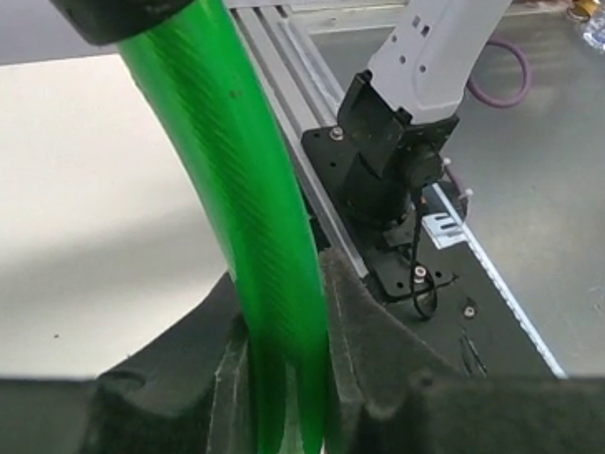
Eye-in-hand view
Find the depth of point (122,411). -> 42 mm
Between point (185,39) and point (200,346), how much farther out is the latter? -> 29 mm
Does point (178,39) appear closer to the camera than point (559,125) in this picture? -> yes
What's the distance to point (241,29) from the camera position? -> 748 mm
At what distance from the camera does point (504,205) appear? -> 654 mm
